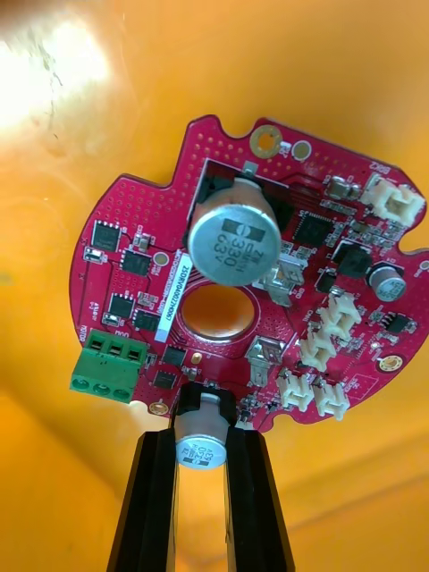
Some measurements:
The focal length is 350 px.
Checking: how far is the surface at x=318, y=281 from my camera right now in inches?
3.9 inches or so.
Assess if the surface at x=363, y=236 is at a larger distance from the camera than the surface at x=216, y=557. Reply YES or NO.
NO.
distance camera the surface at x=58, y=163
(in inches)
It's 3.8 inches away.
